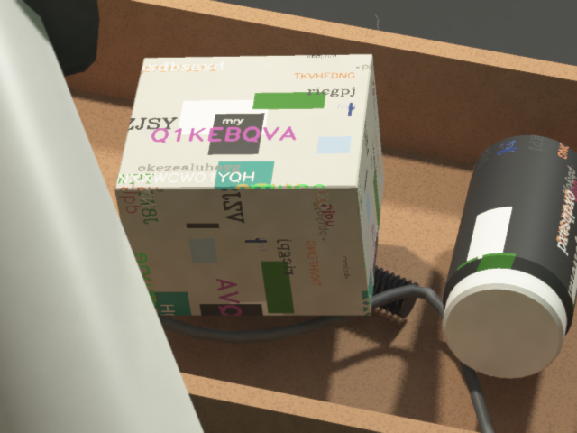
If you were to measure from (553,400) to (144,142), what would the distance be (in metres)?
0.24

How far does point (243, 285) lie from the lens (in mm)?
1180

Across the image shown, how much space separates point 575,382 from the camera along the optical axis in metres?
1.22

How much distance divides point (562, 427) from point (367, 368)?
10.0cm

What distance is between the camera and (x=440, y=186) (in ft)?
4.29

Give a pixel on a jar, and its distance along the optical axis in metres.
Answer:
(515, 259), 1.160 metres

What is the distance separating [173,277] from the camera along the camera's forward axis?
3.874ft

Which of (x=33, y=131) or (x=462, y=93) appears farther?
(x=462, y=93)

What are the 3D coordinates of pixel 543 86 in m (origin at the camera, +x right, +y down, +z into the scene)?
(0.131, -0.067, 1.270)

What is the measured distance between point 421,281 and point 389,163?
0.280 feet

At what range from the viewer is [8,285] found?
0.60 m

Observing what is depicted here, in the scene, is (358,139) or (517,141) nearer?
(358,139)

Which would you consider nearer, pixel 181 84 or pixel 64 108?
pixel 64 108

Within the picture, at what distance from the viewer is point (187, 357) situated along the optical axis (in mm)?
1221

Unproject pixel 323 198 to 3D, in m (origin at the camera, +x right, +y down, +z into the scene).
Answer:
(0.016, -0.008, 1.138)

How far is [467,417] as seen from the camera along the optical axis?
1.20 m

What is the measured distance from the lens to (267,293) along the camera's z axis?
3.878 feet

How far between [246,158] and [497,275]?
129 mm
